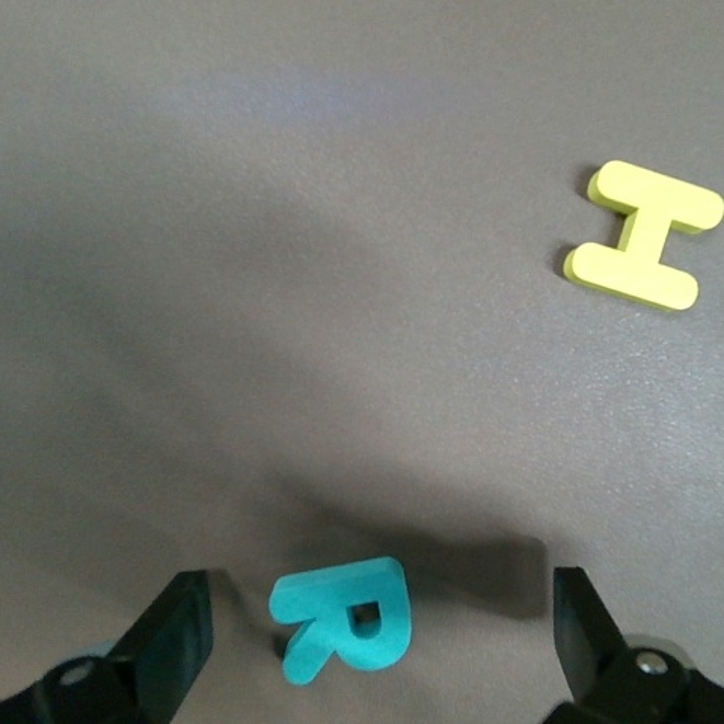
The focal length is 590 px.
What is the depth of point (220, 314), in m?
0.15
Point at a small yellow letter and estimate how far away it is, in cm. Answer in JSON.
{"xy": [661, 202], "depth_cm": 13.9}
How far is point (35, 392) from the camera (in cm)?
14.7
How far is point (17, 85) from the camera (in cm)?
14.3
